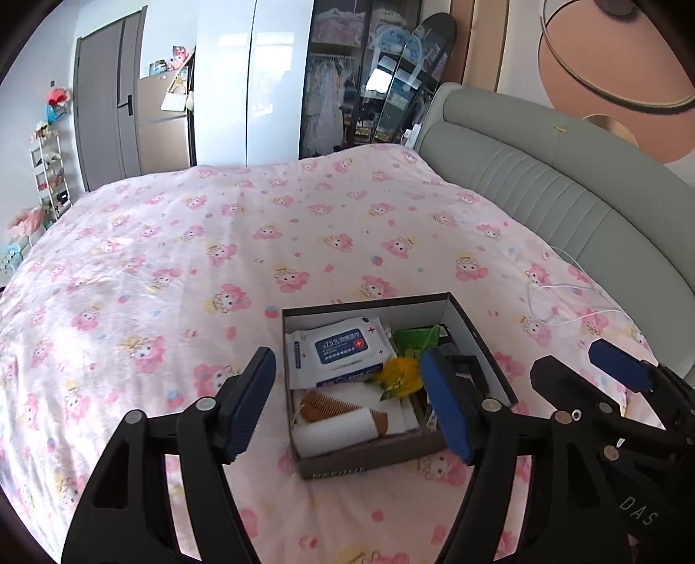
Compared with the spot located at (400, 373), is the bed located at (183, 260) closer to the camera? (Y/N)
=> N
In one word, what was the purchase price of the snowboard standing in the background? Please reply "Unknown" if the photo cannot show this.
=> Unknown
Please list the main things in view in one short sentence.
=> The view includes a bed with a pink patterned cover, a grey headboard, an open box holding a pack of wipes and other items, a door, cabinets, a small shelf rack and black gripper parts.
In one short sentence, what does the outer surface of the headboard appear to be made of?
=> It appears to be made of leather or a leather-like material.
